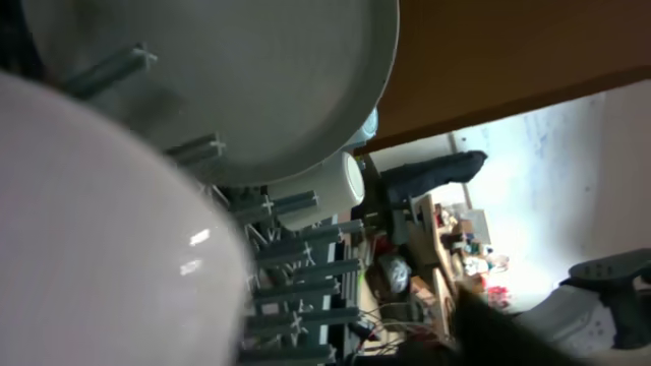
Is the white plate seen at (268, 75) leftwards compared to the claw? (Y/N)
Y

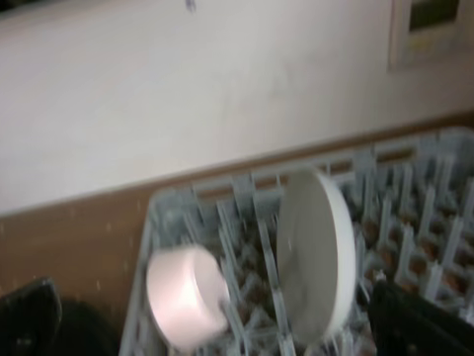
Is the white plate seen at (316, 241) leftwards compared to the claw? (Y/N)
N

